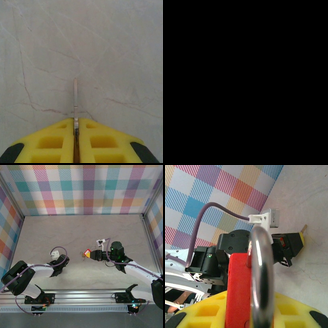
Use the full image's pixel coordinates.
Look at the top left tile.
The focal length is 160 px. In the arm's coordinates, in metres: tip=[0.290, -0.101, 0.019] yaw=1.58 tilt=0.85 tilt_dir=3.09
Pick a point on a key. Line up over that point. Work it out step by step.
Key: pixel (75, 99)
Where the gripper would land: (75, 127)
Error right in the image ≈ -0.001 m
Error up in the image ≈ 0.017 m
Image right, in the arm's axes = (cos(yaw), sin(yaw)) = (cos(1.58), sin(1.58)) = (-0.009, 1.000)
Image up, in the arm's axes = (-sin(yaw), cos(yaw)) = (-1.000, -0.009)
Move = error right × image right + error up × image up = -0.001 × (-0.009, 1.000) + 0.017 × (-1.000, -0.009) = (-0.017, -0.001) m
Target = tip + move = (0.290, -0.101) + (-0.017, -0.001) = (0.273, -0.102) m
Distance to move = √((-0.017)² + (-0.001)²) = 0.017 m
Already lined up (within 0.02 m)? 0.017 < 0.02, so yes
